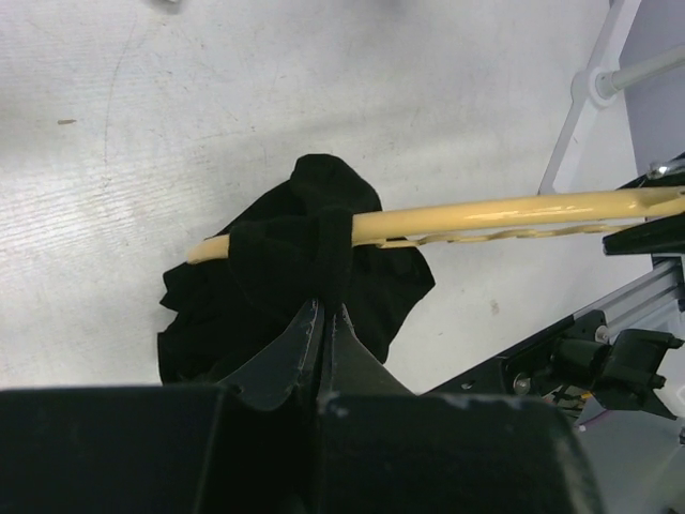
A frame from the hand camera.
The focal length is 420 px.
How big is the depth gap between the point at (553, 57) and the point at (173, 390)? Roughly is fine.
51 cm.
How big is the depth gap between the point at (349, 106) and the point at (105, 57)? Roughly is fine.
9 cm.
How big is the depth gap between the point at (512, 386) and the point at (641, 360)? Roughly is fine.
8 cm.
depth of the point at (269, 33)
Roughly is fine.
39 cm.
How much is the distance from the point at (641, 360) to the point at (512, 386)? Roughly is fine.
14 cm.
